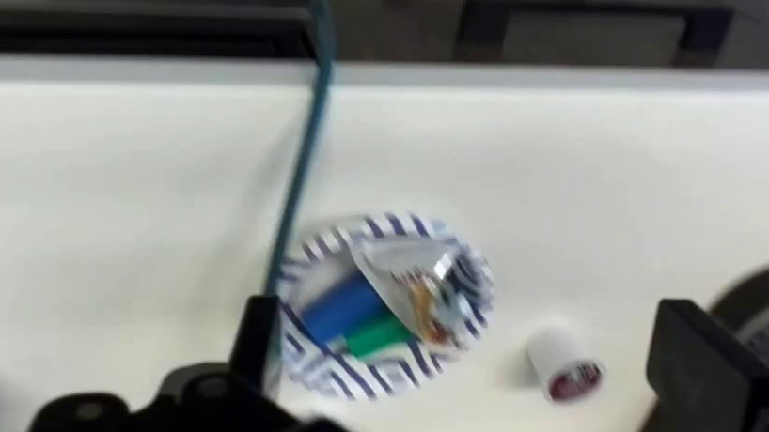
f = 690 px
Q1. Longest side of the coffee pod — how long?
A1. 58 mm

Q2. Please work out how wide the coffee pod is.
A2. 39 mm

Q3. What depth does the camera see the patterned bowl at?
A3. 480 mm

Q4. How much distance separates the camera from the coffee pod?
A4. 488 mm

